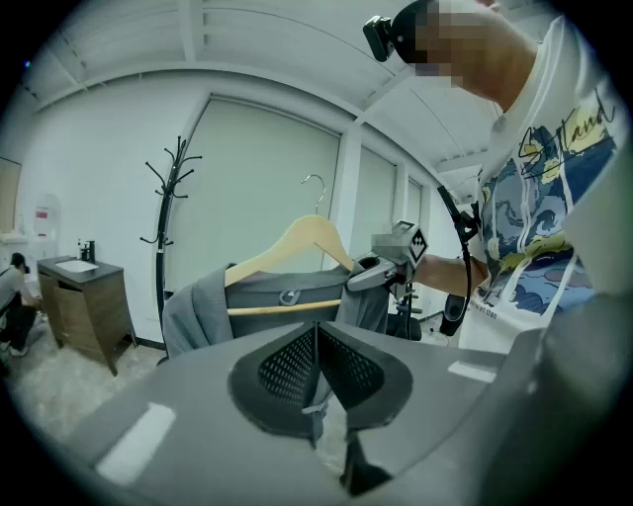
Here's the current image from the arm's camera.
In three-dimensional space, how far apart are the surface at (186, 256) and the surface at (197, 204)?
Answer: Around 46 cm, point to point.
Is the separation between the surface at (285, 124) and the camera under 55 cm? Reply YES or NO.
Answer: NO
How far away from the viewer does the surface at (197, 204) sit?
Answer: Roughly 104 cm.
